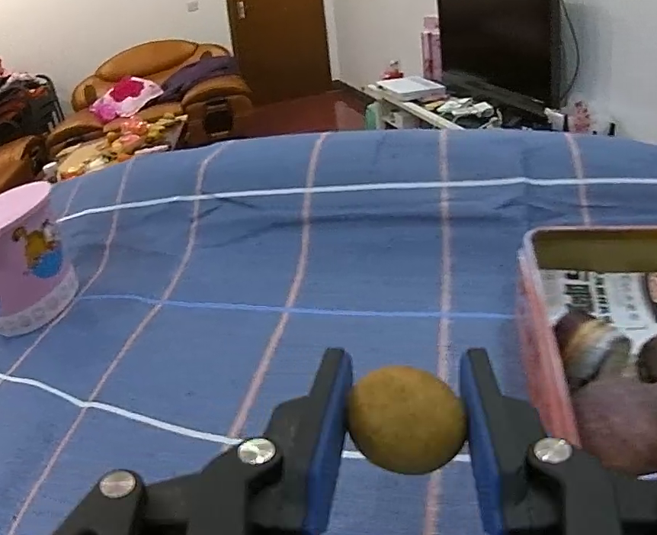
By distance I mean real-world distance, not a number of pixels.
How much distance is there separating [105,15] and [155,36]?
537mm

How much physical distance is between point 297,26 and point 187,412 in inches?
171.86

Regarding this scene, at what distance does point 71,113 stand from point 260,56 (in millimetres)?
1848

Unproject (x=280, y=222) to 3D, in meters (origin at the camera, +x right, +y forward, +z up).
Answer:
(-0.032, 0.313, 0.030)

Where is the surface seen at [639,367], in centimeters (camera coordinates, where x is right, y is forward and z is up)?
(13.6, 17.0, -4.7)

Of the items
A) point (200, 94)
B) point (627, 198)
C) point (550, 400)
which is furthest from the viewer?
point (200, 94)

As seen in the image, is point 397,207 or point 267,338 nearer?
point 267,338

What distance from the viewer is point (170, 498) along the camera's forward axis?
7.4 cm

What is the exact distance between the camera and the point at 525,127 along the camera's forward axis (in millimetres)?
1368

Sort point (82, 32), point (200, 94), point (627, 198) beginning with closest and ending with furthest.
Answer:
point (627, 198), point (200, 94), point (82, 32)

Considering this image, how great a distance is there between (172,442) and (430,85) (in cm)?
210.5

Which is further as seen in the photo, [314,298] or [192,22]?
[192,22]

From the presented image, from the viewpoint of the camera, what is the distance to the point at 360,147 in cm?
31.7

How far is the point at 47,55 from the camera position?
3.348 m

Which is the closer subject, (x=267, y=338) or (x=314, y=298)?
(x=267, y=338)

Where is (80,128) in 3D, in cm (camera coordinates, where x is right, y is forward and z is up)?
(-178.9, 287.0, 93.3)

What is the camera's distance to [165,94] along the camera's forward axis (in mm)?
3137

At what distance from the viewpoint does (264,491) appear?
0.075m

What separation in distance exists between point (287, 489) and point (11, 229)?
285 mm

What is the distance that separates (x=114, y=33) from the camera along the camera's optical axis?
11.378 feet

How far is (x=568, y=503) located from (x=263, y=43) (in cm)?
442.3

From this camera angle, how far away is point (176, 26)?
3.618m

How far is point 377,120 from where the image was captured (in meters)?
2.398
